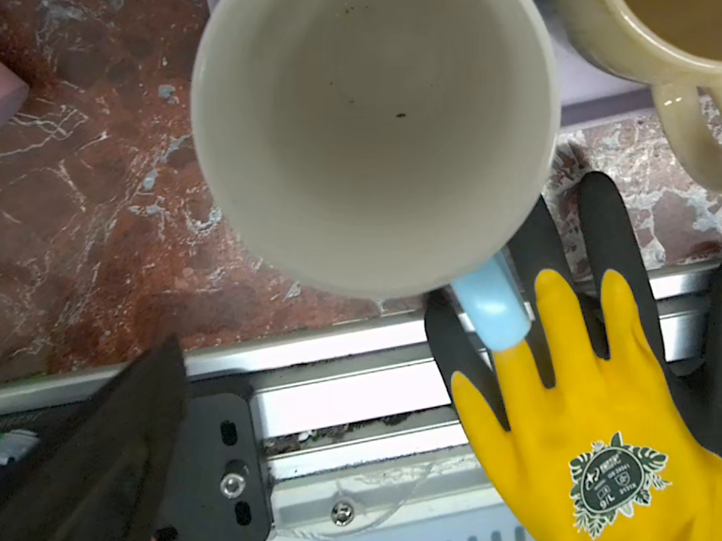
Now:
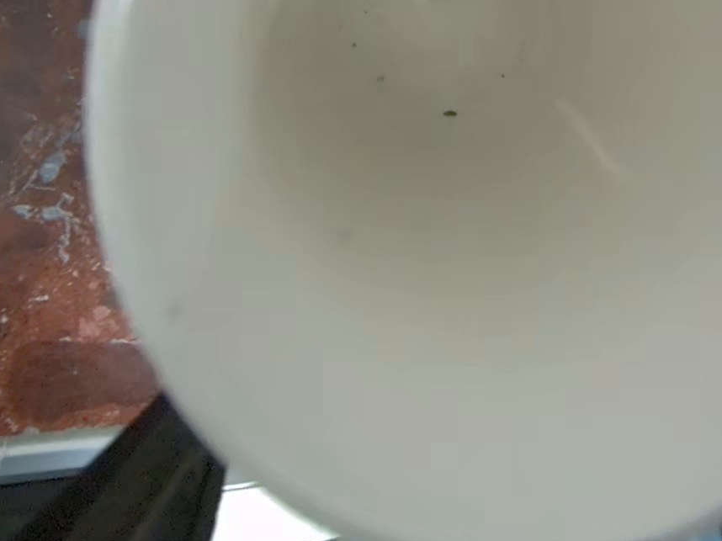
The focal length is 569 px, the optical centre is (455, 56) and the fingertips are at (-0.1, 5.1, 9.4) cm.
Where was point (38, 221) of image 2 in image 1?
[144, 215]
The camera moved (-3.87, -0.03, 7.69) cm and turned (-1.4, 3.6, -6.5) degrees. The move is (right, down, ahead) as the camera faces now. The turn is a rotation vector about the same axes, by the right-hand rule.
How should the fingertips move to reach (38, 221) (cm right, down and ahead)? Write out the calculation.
Same point in image 1: (144, 215)
Lens distortion: small, but non-square pixels can throw off triangulation
Depth ≈ 14.7 cm
Right of the camera ≈ -10.8 cm
Down from the camera ≈ 4.0 cm
From the fingertips = (right, down, depth) - fingertips = (-10.8, 4.0, 14.7) - (-0.1, 5.1, 9.4) = (-10.7, -1.1, 5.3) cm
Is that point where the fingertips would close? no
